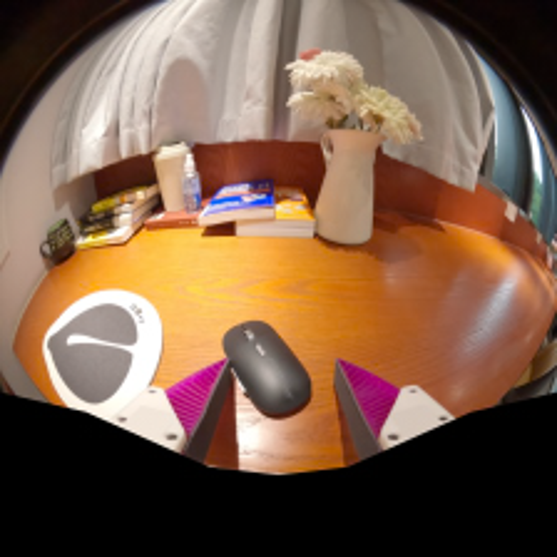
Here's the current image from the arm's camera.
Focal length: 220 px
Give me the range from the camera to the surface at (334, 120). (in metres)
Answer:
0.279 metres from the camera.
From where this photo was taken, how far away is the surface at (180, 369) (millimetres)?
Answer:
196 millimetres or so.
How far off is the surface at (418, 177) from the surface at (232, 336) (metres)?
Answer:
Roughly 0.693 metres in a straight line.
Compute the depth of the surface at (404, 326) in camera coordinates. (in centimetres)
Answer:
About 24.8 centimetres from the camera.
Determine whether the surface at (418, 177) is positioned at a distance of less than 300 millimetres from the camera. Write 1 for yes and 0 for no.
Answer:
0
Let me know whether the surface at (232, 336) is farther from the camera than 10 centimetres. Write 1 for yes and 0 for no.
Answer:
1
